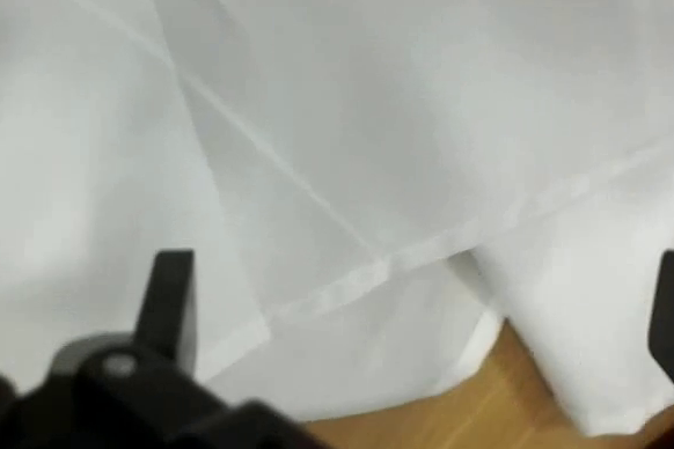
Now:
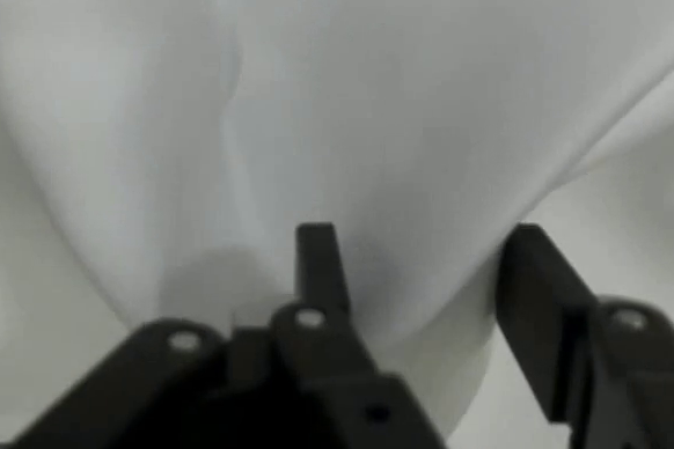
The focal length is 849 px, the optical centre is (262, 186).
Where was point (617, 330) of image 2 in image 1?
on the gripper
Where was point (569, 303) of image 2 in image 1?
on the gripper
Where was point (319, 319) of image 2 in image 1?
on the gripper
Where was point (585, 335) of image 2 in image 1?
on the gripper
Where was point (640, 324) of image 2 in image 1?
on the gripper
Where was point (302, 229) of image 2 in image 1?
on the gripper
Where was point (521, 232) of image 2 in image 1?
on the gripper
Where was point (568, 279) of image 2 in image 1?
on the gripper
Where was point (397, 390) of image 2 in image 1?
on the gripper
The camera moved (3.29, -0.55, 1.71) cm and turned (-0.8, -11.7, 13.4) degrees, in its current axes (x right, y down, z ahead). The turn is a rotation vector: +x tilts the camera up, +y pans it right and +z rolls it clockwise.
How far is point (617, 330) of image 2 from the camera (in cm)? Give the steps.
Match in image 1: it moves with the camera, so can't triangulate
Depth by eye ≈ 12.3 cm
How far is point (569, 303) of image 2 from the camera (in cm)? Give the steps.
Match in image 1: it moves with the camera, so can't triangulate
Depth by eye ≈ 13.6 cm
